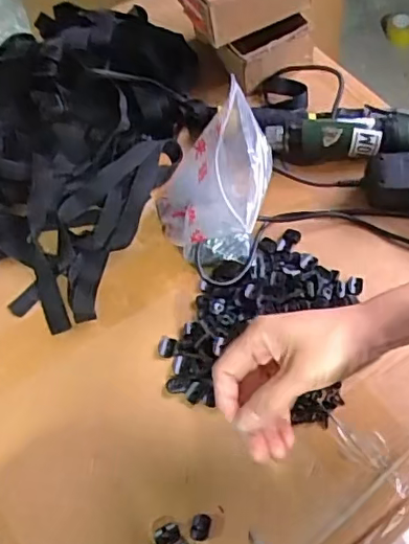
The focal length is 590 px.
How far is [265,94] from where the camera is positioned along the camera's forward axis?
2.320 feet

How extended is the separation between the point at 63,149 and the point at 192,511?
1.317 feet

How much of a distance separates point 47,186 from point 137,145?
0.102 meters

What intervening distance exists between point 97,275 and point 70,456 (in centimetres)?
17.9

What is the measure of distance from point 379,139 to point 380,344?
0.306 metres

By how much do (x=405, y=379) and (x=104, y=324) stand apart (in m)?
0.285

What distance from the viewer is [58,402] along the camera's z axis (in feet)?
1.742

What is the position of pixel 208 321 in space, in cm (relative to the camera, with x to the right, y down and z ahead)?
(0.5, 4.7, 55.7)

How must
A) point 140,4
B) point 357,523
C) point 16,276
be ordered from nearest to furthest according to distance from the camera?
point 357,523 < point 16,276 < point 140,4

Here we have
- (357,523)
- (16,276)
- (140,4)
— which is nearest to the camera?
(357,523)

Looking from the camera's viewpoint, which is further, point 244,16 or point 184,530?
point 244,16

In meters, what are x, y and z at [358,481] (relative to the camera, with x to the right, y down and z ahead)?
(0.124, 0.170, 0.457)

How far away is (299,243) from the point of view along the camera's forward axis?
598mm

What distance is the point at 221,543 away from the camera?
0.446 metres

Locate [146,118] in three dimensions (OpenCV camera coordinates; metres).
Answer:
(-0.060, -0.165, 0.657)

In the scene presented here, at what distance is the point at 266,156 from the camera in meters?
0.479

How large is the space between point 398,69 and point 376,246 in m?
1.484

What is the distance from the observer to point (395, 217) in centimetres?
59.7

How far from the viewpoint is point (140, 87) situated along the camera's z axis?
0.660m

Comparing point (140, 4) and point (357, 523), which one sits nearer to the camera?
point (357, 523)

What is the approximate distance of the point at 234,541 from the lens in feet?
1.467

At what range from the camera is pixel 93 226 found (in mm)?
650

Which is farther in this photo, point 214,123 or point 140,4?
point 140,4
